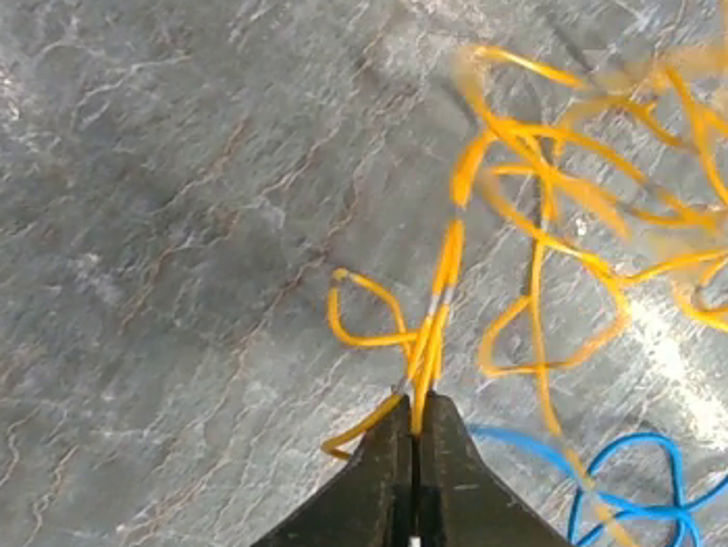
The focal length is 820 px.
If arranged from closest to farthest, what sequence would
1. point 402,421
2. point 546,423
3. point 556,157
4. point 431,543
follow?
point 431,543, point 402,421, point 556,157, point 546,423

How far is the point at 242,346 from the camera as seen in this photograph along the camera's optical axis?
0.520 ft

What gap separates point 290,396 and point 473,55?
0.246 feet

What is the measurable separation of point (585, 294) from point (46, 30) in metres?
0.114

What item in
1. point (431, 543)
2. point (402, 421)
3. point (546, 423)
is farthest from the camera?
point (546, 423)

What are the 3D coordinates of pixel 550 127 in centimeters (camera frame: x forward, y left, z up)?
(15.5, -3.6, 2.8)

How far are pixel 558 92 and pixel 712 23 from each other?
0.034 meters

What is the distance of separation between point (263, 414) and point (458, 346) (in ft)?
0.141

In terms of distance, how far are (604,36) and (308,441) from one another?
0.327 feet

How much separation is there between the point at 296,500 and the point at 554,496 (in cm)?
6.6

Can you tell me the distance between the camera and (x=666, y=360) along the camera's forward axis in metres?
0.189

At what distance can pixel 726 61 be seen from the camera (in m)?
0.159

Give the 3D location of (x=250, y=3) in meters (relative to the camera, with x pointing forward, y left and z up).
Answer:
(0.133, 0.018, 0.043)

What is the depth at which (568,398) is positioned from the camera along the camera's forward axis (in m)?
0.185

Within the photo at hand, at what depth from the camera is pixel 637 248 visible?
172mm

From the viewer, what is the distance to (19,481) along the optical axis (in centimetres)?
15.9

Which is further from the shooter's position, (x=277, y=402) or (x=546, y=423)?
(x=546, y=423)

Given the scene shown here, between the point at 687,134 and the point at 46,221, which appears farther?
the point at 687,134

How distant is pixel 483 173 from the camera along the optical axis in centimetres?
15.6

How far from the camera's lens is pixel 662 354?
0.187 m

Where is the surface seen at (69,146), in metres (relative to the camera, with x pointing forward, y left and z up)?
(0.136, 0.047, 0.020)

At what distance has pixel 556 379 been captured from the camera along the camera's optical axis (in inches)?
7.17

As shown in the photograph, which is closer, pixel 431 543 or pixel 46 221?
pixel 431 543
